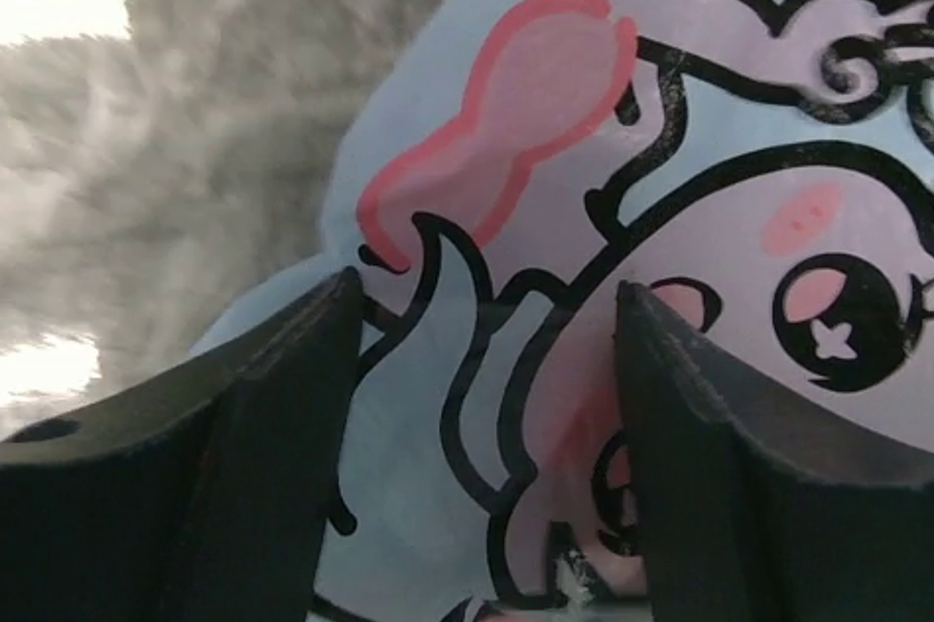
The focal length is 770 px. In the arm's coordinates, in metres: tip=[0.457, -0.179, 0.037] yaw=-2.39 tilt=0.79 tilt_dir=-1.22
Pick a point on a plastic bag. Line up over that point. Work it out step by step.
Plastic bag: pixel (793, 62)
Where the gripper would land: (477, 287)
Offset right in the picture ≈ 0.058 m
Offset up in the picture ≈ 0.046 m
Picture right, in the arm's axes = (cos(yaw), sin(yaw)) = (cos(-2.39), sin(-2.39)) = (-0.731, -0.683)
Picture up, in the arm's axes = (-sin(yaw), cos(yaw)) = (0.683, -0.731)
Move = offset right × picture right + offset up × picture up = 0.058 × (-0.731, -0.683) + 0.046 × (0.683, -0.731) = (-0.011, -0.073) m
Goal = tip + move = (0.457, -0.179) + (-0.011, -0.073) = (0.446, -0.252) m
Distance to move = √((-0.011)² + (-0.073)²) = 0.074 m
Lined up before the move (within 0.02 m)? 0.074 ≥ 0.02, so no
